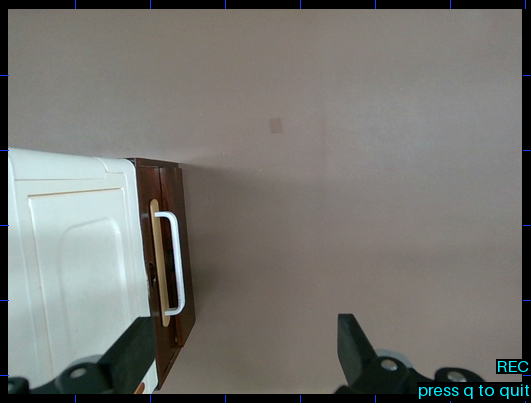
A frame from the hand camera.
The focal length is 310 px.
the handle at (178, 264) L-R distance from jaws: left by 127 mm
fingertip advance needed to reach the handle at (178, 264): 322 mm
